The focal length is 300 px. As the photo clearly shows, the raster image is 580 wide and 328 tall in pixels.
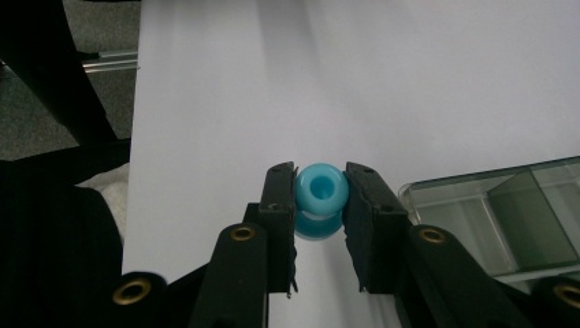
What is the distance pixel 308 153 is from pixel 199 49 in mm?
129

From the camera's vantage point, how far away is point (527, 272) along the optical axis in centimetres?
15.3

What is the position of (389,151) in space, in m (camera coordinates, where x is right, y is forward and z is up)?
(0.067, 0.201, 0.009)

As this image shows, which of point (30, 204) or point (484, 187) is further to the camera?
point (30, 204)

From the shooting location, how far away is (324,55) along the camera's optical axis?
0.783ft

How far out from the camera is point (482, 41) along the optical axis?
24.4 cm

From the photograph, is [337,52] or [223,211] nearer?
[223,211]

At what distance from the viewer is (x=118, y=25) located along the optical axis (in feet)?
4.17

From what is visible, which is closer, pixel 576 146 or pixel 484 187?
pixel 484 187

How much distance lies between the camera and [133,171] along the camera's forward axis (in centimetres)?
19.6

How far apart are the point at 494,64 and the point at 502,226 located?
0.443ft

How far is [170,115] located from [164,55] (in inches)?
2.37

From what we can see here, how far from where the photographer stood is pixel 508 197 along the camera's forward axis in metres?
0.16

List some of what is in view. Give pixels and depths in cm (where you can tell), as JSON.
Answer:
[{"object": "white table", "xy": [412, 82], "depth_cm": 22.6}, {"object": "small blue ring", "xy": [322, 192]}]

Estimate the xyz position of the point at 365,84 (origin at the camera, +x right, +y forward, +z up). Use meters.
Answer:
(0.058, 0.226, 0.061)

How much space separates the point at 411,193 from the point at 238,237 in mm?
105

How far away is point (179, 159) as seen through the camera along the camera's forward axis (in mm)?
200

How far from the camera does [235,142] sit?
0.20m
